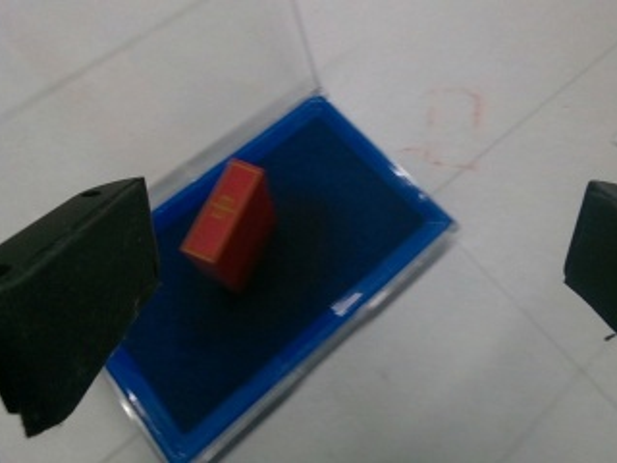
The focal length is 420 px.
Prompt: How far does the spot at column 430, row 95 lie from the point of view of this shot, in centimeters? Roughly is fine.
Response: About 20 cm.

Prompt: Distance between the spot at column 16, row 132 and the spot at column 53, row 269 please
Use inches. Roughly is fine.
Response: About 7 in.

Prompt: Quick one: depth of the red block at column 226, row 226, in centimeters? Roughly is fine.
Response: About 12 cm.

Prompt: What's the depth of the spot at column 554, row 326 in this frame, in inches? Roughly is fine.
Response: About 6 in.

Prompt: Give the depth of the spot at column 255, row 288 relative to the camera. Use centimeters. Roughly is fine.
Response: About 16 cm.

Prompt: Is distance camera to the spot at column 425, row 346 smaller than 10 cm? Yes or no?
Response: No.

